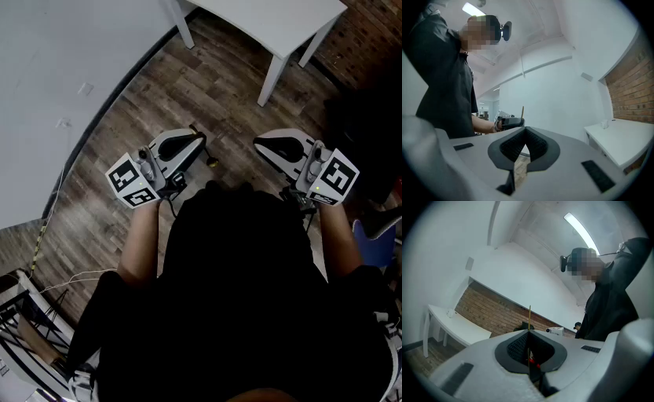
Q: Checking: how far is the spot at pixel (x=565, y=304) from my camera right now?
A. 810 cm
B. 410 cm
C. 208 cm
A: C
Q: I want the one farther from the camera, the spot at pixel (x=481, y=295) or the spot at pixel (x=544, y=260).
A. the spot at pixel (x=481, y=295)
B. the spot at pixel (x=544, y=260)
A: B
Q: So how far away from us is the spot at pixel (x=500, y=272) in this picture?
A. 64 cm
B. 23 cm
C. 39 cm
D. 106 cm
A: D
